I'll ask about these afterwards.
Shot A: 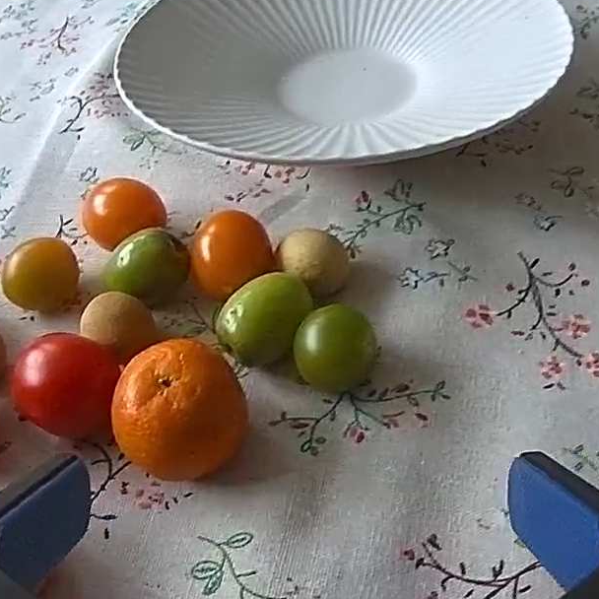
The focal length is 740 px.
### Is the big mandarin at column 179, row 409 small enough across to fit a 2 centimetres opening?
no

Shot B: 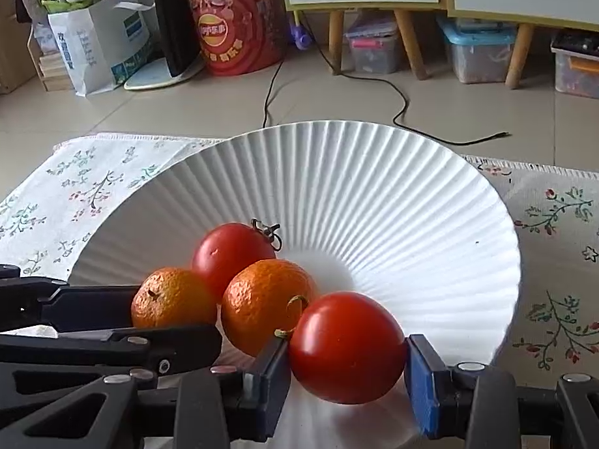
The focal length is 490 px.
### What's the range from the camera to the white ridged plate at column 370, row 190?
25.3 centimetres

